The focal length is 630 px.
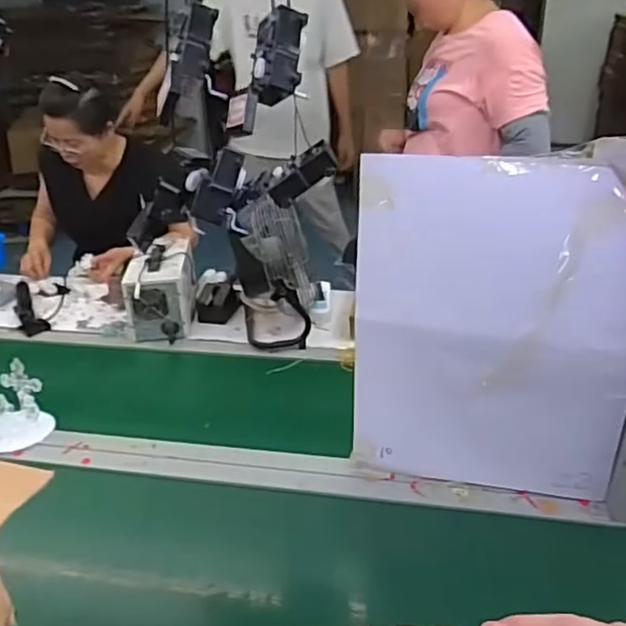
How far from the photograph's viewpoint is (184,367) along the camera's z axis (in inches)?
51.67

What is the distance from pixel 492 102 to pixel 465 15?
30.2 cm

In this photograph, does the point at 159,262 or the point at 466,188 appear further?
the point at 159,262

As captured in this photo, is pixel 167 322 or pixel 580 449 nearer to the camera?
pixel 580 449

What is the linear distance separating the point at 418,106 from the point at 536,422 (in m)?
1.075

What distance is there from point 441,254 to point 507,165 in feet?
0.460

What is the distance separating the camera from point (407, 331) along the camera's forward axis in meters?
0.894

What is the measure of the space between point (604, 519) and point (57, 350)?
1.058 m

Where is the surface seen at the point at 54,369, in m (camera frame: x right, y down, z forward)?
(-0.528, 0.116, 1.281)

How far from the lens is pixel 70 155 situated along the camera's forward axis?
1651 mm

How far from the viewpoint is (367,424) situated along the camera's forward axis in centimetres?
96.7

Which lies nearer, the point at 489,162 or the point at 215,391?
the point at 489,162

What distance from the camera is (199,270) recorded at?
5.701ft

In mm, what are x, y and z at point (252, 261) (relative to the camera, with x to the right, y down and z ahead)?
(-130, -111, 1341)

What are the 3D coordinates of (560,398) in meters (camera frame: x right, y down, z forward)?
(0.342, 0.119, 0.865)

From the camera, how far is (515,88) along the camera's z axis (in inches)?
59.82

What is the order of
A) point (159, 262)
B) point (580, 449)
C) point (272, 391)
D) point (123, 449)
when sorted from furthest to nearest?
point (159, 262) → point (272, 391) → point (123, 449) → point (580, 449)

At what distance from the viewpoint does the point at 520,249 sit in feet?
2.615

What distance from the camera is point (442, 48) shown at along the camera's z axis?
66.58 inches

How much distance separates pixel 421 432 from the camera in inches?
37.55

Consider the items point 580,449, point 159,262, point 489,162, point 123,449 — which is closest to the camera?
point 489,162

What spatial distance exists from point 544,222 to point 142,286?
87.5 centimetres

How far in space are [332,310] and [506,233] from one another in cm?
69.6
